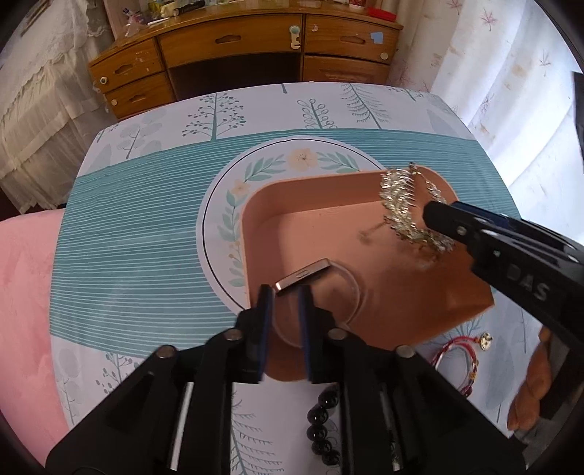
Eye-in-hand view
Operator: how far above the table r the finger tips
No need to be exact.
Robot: The drop is 4 centimetres.
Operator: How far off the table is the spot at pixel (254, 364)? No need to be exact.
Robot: Its height is 9 centimetres.
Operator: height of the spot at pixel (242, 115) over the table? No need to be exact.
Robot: It's 0 centimetres up.
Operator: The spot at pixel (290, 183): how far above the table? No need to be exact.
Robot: Its height is 4 centimetres.
